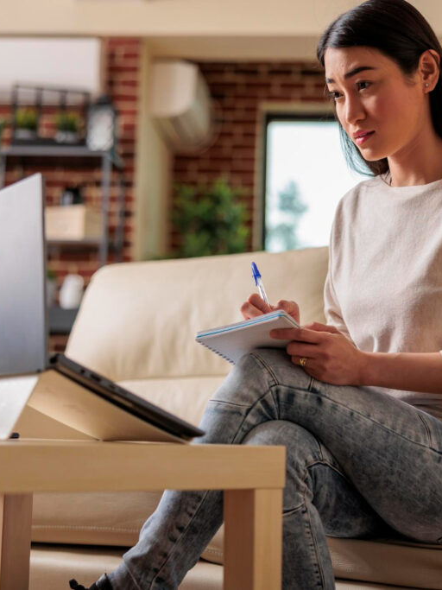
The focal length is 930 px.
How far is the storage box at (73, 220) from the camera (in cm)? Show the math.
Endpoints: (45, 223), (102, 222)
Real size ≈ 30.2 cm
Size in the image = sqrt((102 - 45)^2 + (223 - 222)^2) = 57 px
Depth = focal length * real size / size in the image = 930 * 30.2 / 57 = 492.7 cm
